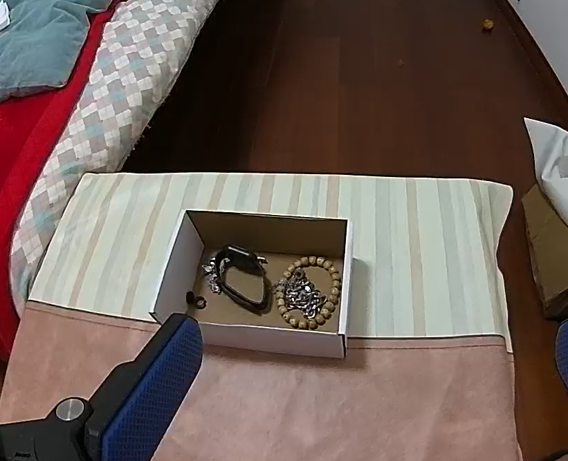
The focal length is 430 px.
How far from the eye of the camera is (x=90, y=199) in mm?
572

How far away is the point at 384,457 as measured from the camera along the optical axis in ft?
1.138

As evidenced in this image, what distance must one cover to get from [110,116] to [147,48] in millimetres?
203

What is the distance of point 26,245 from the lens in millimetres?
514

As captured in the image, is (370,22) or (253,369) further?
(370,22)

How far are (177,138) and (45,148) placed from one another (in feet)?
2.423

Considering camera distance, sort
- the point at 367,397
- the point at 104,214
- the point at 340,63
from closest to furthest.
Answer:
the point at 367,397 → the point at 104,214 → the point at 340,63

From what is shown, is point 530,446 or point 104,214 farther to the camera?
point 530,446

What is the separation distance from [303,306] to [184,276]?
13.2 cm

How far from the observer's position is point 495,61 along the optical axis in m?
1.373

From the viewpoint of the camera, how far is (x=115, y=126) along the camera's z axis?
669 mm

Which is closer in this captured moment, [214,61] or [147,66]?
[147,66]

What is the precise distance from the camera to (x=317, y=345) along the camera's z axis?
14.98 inches

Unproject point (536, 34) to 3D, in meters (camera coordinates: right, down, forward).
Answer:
(0.930, -0.749, 1.280)

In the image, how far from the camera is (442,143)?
1162mm

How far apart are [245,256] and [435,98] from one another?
1.077 metres

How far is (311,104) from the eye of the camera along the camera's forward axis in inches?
52.10

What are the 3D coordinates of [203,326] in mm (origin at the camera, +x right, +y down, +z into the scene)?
(-76, 88, 384)

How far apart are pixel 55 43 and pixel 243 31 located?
44.30 inches

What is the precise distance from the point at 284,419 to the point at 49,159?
0.505 metres

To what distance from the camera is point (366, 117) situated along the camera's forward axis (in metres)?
1.259

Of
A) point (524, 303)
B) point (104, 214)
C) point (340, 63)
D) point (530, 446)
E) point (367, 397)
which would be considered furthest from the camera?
point (340, 63)

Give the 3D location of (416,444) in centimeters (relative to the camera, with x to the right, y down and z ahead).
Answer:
(11.2, 20.2, 34.8)
